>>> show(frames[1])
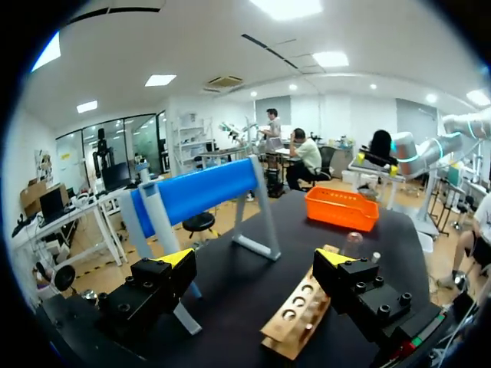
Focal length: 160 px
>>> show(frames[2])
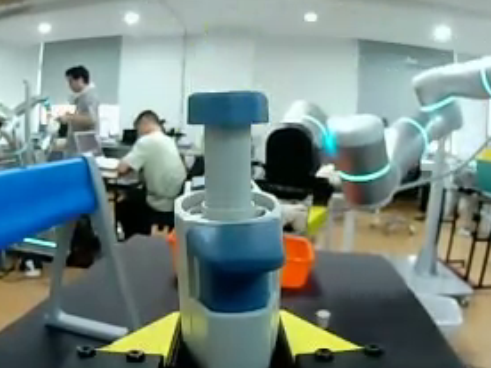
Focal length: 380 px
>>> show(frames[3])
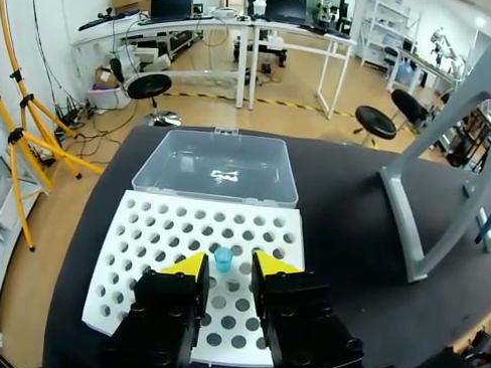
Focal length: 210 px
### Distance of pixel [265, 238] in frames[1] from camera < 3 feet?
Yes

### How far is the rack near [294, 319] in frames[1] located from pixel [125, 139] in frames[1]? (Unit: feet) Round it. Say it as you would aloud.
Nineteen feet

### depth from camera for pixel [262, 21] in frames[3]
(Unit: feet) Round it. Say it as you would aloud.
Four feet

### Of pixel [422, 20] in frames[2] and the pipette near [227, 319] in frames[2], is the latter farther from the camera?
No

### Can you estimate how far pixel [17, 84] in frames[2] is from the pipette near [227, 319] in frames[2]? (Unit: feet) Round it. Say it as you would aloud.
Twenty-two feet

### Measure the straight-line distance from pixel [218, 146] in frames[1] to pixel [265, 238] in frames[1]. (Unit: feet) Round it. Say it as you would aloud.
Seventeen feet

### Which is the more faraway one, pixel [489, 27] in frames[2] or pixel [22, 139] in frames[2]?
Pixel [489, 27] in frames[2]

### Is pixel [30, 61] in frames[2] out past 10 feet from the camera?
Yes

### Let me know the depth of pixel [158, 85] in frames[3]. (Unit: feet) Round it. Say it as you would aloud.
Four feet

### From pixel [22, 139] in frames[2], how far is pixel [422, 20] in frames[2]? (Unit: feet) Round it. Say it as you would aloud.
Fifteen feet

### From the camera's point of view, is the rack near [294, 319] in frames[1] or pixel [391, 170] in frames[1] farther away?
Pixel [391, 170] in frames[1]

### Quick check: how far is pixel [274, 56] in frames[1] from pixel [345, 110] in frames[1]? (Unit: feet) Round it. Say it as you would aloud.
Ten feet

